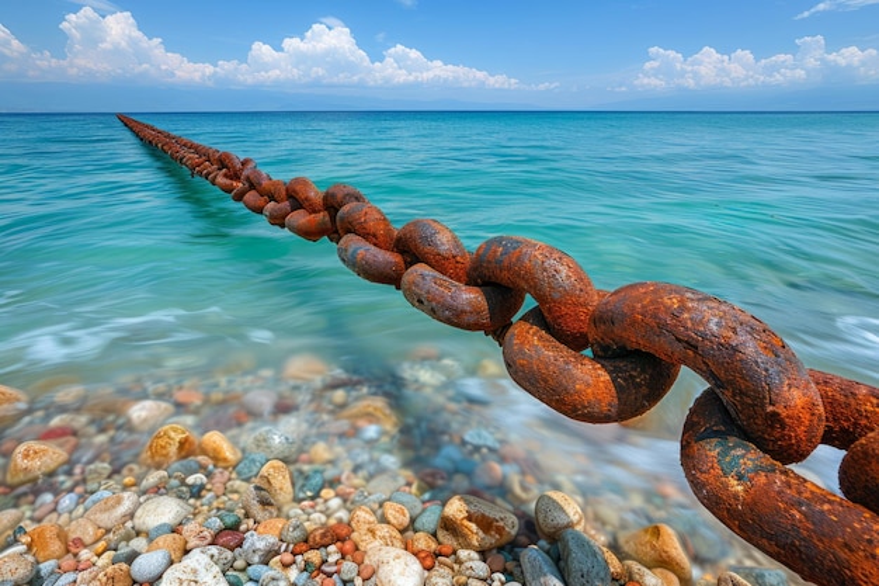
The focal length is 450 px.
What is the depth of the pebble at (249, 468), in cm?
48.0
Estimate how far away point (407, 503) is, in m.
0.444
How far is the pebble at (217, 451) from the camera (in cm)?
49.5
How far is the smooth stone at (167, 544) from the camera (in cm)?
37.6
